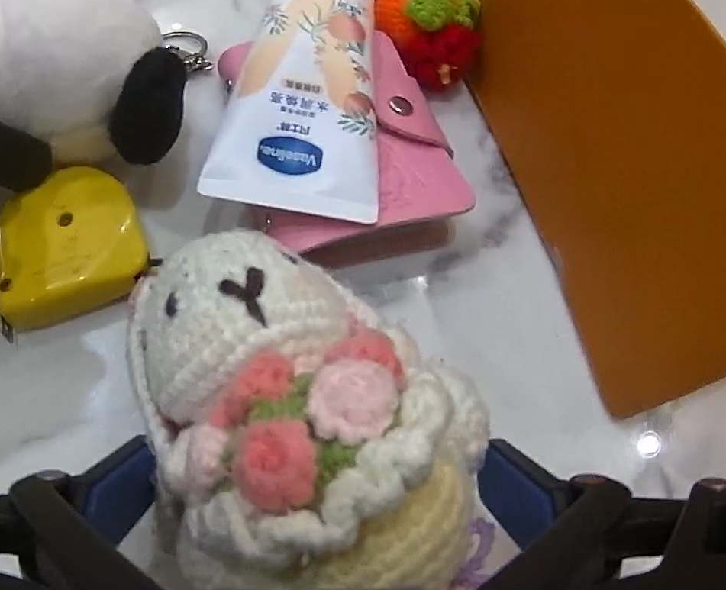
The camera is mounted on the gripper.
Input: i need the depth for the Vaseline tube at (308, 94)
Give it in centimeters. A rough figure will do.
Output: 19 cm
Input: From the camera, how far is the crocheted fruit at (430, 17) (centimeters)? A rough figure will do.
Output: 21 cm
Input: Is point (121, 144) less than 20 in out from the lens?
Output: Yes
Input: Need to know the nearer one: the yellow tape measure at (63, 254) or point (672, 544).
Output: Point (672, 544)
